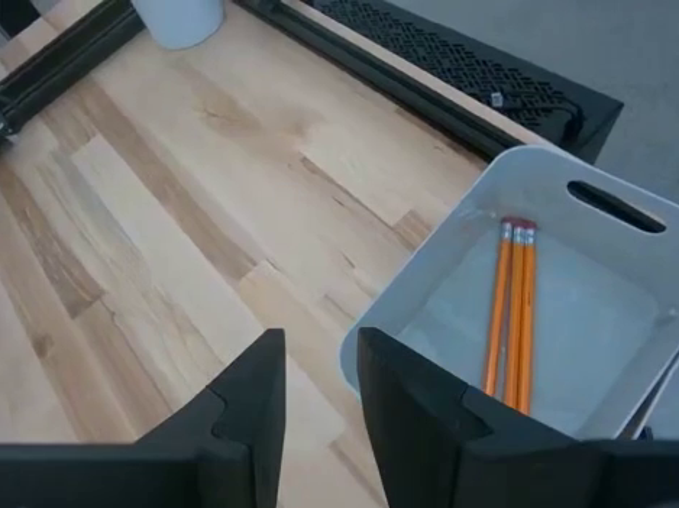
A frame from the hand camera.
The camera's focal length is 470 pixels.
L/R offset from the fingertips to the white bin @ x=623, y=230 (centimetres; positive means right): 20.5
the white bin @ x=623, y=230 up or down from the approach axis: down
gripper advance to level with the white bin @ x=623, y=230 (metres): 0.183
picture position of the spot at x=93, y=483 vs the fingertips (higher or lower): lower
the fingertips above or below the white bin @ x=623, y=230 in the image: below
